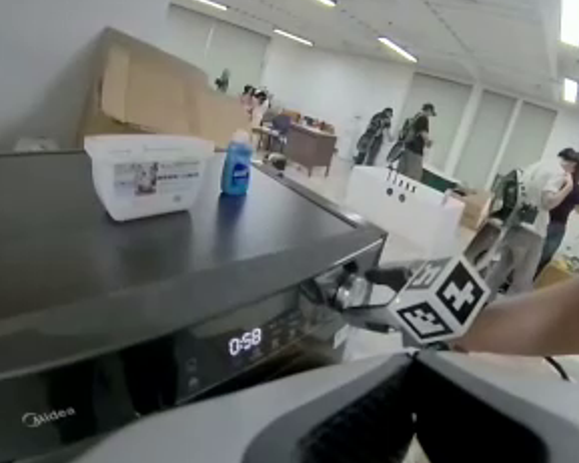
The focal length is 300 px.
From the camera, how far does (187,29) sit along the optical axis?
5.355 metres

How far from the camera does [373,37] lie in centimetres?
433.9

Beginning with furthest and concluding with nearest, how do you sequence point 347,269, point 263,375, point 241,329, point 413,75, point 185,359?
point 413,75 → point 347,269 → point 263,375 → point 241,329 → point 185,359

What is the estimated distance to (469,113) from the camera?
13.063ft

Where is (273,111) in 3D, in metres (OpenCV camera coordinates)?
(-0.379, -2.224, 5.594)

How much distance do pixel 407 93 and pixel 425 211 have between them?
98.15 inches

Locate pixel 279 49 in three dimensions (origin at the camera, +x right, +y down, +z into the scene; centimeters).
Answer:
(-37.9, -346.8, 544.0)

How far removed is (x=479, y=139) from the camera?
3.994 meters

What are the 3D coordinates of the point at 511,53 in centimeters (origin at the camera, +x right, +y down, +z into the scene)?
(285.8, -250.5, 293.3)

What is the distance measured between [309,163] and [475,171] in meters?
2.719

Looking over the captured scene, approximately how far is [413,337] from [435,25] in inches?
175.68

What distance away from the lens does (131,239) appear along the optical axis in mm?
379

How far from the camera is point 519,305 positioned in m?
0.271

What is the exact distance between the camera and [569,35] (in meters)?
1.409

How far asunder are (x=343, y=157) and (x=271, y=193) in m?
4.728

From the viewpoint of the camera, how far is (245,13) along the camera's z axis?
196.50 inches

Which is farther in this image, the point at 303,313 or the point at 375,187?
the point at 375,187

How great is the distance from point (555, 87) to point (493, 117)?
1115 mm

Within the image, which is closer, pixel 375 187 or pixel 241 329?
pixel 241 329

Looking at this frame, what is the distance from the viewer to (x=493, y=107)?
3778mm

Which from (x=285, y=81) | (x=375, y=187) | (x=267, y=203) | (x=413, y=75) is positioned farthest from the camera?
(x=285, y=81)

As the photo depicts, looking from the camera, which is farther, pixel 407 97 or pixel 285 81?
pixel 285 81

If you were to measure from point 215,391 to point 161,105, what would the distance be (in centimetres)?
88.1
